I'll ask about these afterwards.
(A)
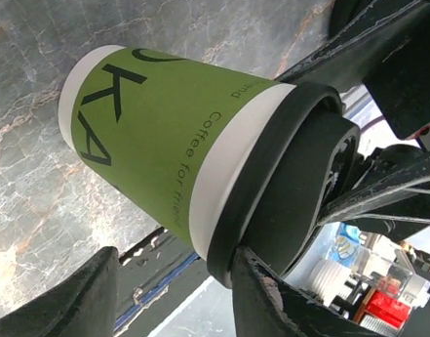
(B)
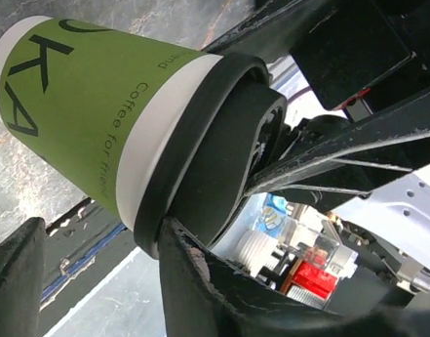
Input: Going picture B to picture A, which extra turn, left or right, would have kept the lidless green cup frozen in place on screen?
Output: right
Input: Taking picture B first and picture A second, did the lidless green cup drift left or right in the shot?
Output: right
